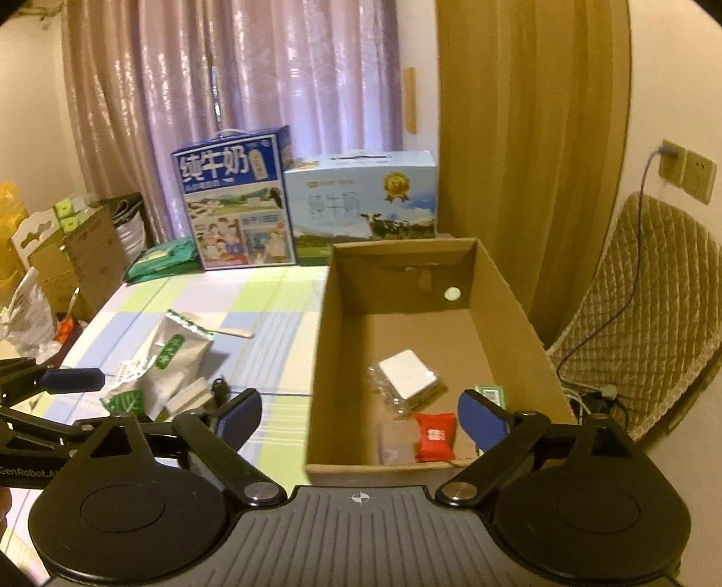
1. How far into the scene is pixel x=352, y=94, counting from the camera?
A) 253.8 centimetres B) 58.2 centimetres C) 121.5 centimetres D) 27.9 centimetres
C
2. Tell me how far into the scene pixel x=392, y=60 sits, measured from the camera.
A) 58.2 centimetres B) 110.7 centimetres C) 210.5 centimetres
B
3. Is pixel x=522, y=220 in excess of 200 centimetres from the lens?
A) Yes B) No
B
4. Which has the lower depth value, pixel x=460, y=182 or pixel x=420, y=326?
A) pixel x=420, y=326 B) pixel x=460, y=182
A
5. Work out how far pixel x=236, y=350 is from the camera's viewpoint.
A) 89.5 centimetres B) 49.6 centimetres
B
